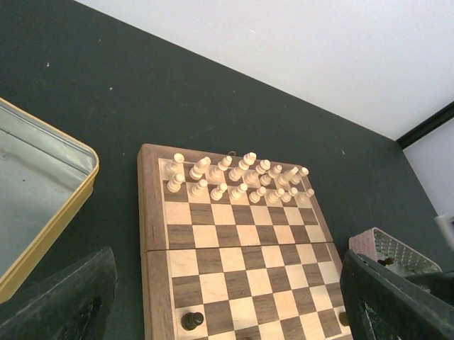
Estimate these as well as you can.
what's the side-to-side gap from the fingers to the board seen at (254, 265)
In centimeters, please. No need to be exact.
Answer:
Just about 3 cm to the right.
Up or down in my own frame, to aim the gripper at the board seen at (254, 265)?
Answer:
It's down.
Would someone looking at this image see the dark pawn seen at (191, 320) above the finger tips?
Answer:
No.
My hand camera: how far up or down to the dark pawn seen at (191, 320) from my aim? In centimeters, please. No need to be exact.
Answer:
A correction of 16 cm down.
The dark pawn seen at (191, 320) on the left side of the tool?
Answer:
yes
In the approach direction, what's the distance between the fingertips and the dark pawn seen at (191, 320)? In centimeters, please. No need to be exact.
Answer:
Still 10 cm.
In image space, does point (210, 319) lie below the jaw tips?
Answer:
Yes.
